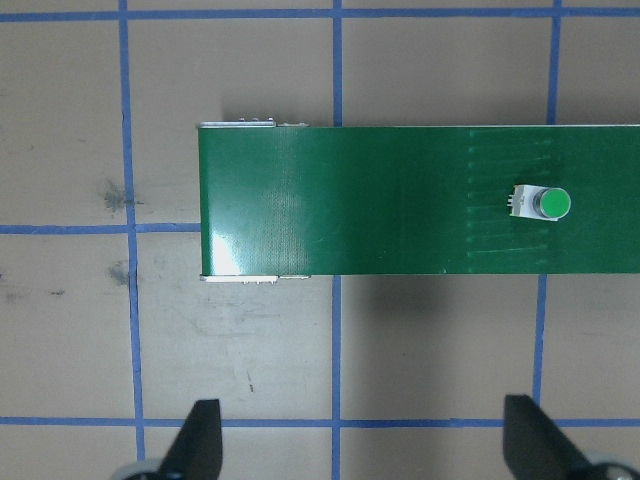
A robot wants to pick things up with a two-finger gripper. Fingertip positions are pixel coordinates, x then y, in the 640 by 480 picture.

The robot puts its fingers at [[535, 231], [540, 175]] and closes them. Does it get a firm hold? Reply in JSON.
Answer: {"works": true}

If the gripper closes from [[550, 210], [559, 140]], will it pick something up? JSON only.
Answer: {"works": false, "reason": "finger_hits_object"}

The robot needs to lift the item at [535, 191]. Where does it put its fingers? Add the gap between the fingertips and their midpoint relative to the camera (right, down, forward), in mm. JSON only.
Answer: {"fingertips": [[530, 228], [539, 177]], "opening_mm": 51, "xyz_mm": [206, -34, 456]}

